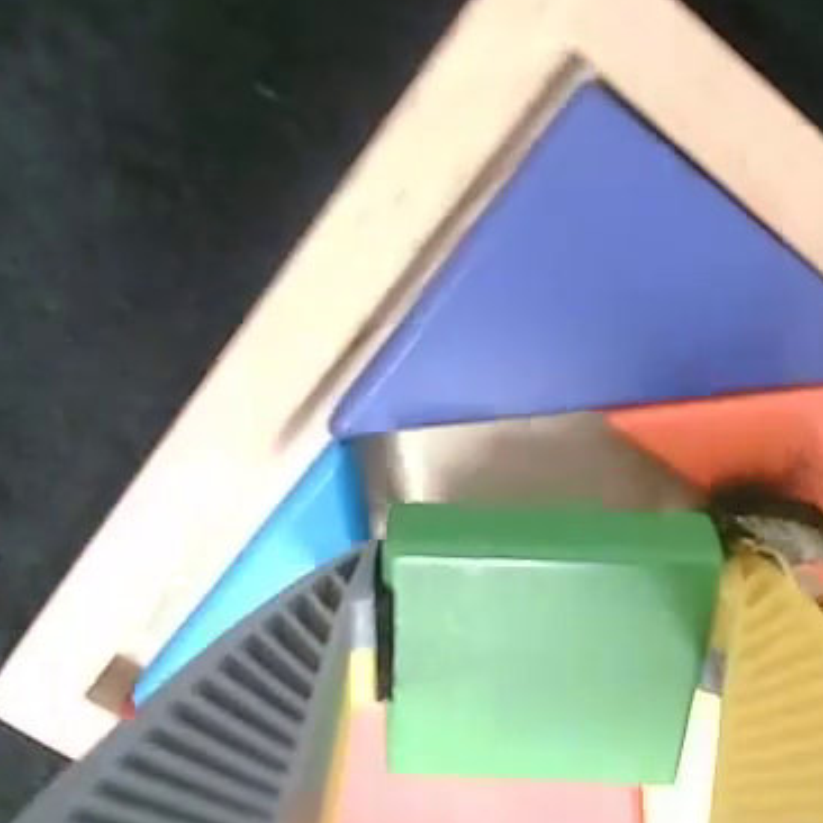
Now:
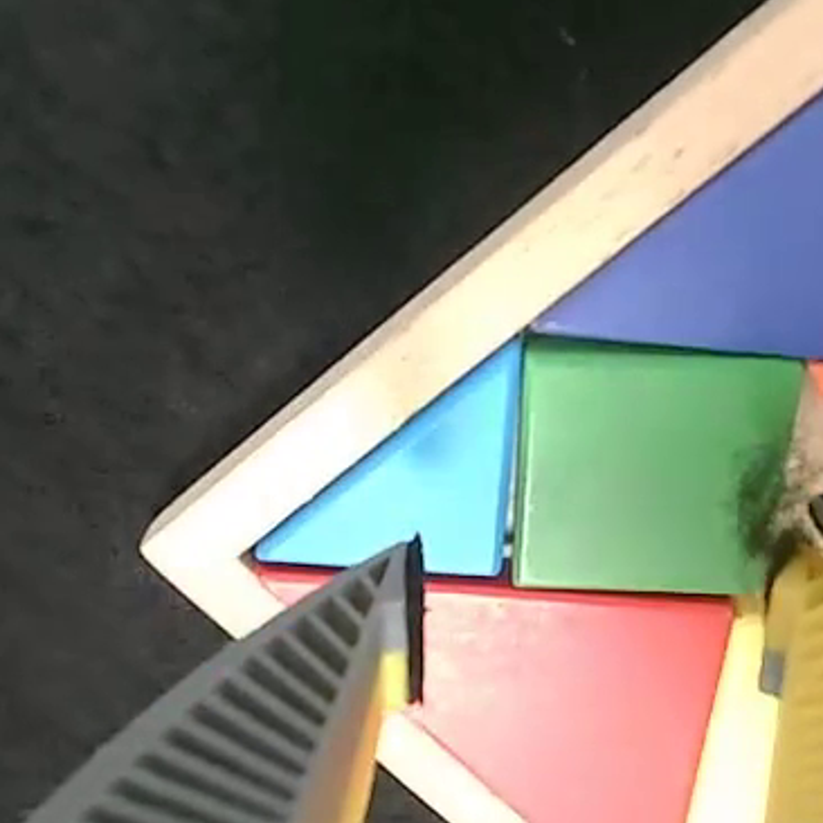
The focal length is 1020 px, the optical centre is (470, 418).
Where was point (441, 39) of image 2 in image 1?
[137, 122]
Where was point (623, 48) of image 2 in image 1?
[330, 91]
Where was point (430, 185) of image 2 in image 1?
[175, 274]
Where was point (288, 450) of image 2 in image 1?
[106, 576]
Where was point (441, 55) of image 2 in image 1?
[142, 138]
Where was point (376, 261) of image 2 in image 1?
[145, 364]
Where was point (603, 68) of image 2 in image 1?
[316, 116]
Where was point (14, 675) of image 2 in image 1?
out of view
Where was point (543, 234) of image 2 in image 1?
[290, 307]
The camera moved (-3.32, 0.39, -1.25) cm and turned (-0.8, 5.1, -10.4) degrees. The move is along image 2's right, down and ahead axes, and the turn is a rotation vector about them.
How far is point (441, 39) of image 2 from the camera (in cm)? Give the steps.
Match in image 1: (137, 122)
Lens distortion: small
Without the rotation = (137, 122) rotated by (0.8, -5.1, 10.4) degrees = (95, 31)
Disparity in x = 95 - 441 = -346 px
Pixels from centre = 95 - 470 = -375 px
Depth = (focal length · move right - pixels from centre · move ahead) / disparity = (1020 · (-3.32) - (-375) · (-1.25)) / (-346) = (-3386.4 - 468.75) / (-346) = -3855.15 / (-346) = 11.1 cm
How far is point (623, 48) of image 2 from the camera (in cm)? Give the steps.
Match in image 1: (330, 91)
Lens distortion: small
Without the rotation = (330, 91) rotated by (0.8, -5.1, 10.4) degrees = (300, 42)
Disparity in x = 300 - 623 = -323 px
Pixels from centre = 300 - 470 = -170 px
Depth = (focal length · move right - pixels from centre · move ahead) / disparity = (1020 · (-3.32) - (-170) · (-1.25)) / (-323) = (-3386.4 - 212.5) / (-323) = -3598.9 / (-323) = 11.1 cm
